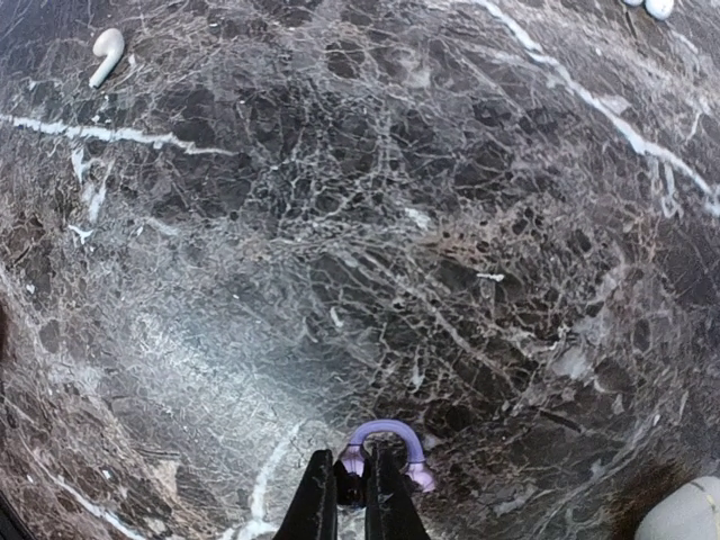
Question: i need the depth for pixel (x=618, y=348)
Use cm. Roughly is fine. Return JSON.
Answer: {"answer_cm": 10}

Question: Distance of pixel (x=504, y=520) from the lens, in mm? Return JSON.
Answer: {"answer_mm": 104}

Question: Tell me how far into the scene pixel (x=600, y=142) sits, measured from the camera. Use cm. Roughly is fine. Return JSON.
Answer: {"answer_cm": 11}

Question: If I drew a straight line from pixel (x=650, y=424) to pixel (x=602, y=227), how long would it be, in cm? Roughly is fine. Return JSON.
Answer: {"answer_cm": 7}

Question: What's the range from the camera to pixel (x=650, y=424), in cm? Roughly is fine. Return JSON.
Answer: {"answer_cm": 10}

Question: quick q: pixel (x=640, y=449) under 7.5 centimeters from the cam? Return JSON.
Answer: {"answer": false}

